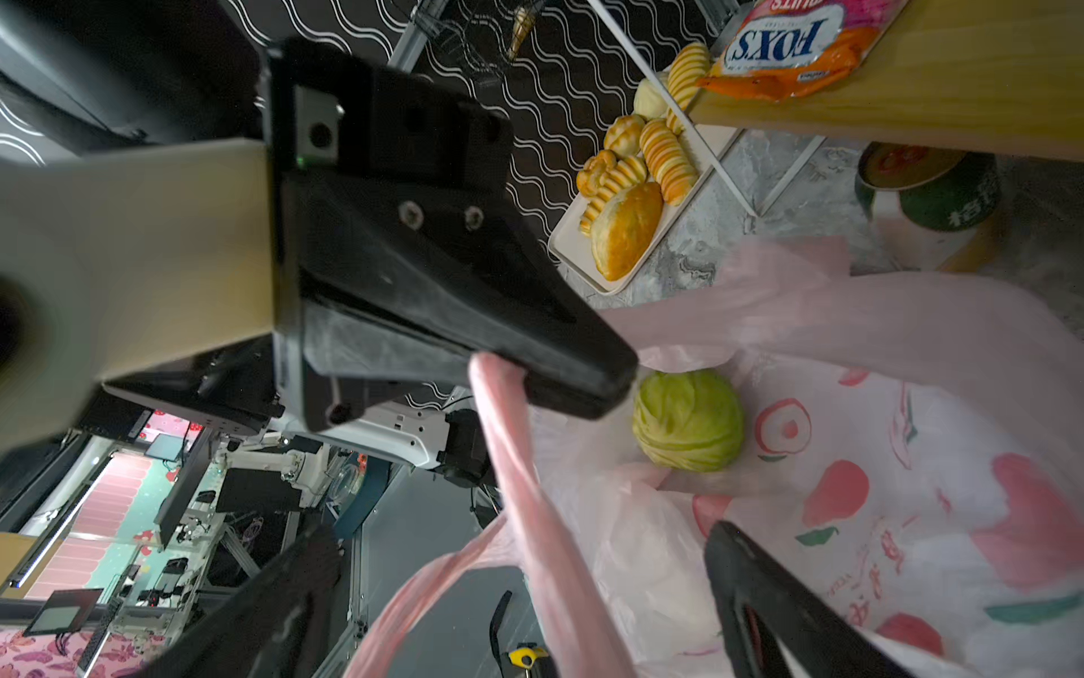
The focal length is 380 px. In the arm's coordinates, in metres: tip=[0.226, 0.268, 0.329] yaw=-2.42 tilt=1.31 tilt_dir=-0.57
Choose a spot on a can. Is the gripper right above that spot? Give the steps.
Can: pixel (927, 194)
Spot straight below the gripper: (855, 630)
Offset right in the picture: about 0.164 m
Offset up in the picture: about 0.190 m
Picture right, in the arm's axes = (cos(yaw), sin(yaw)) = (cos(-2.42), sin(-2.42)) = (-0.751, -0.661)
Picture up, in the arm's axes = (-sin(yaw), cos(yaw)) = (0.661, -0.751)
Move = offset right * picture right + offset up * picture up = 0.164 * (-0.751, -0.661) + 0.190 * (0.661, -0.751) = (0.002, -0.251) m
Goal = tip + move = (0.226, 0.268) + (0.002, -0.251) = (0.228, 0.017) m
Distance to move = sqrt(0.002^2 + (-0.251)^2) = 0.251 m
Lined up (within 0.02 m)? 0.251 >= 0.02, so no
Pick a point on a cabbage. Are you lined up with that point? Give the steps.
Cabbage: pixel (686, 408)
Spot straight below the gripper: (855, 630)
Offset right in the picture: about -0.036 m
Offset up in the picture: about 0.147 m
Picture right, in the arm's axes = (cos(yaw), sin(yaw)) = (cos(-2.42), sin(-2.42)) = (-0.751, -0.661)
Picture up, in the arm's axes = (-sin(yaw), cos(yaw)) = (0.661, -0.751)
Move = offset right * picture right + offset up * picture up = -0.036 * (-0.751, -0.661) + 0.147 * (0.661, -0.751) = (0.124, -0.087) m
Goal = tip + move = (0.226, 0.268) + (0.124, -0.087) = (0.350, 0.181) m
Distance to move = sqrt(0.124^2 + (-0.087)^2) = 0.151 m
Lined up (within 0.02 m)? 0.151 >= 0.02, so no
